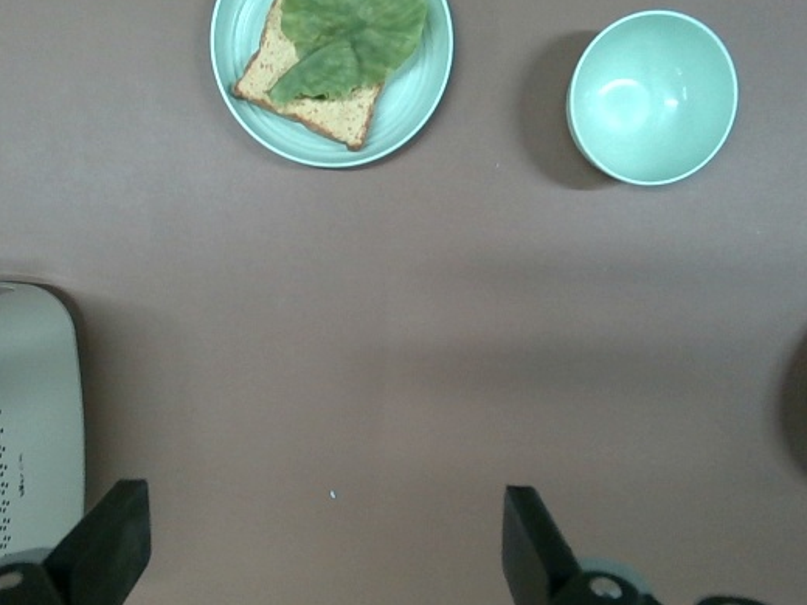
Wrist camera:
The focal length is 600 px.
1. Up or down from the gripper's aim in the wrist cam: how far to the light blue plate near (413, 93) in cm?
19.8 up
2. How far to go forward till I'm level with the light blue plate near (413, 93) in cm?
36.3
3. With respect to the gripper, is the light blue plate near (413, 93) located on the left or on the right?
right
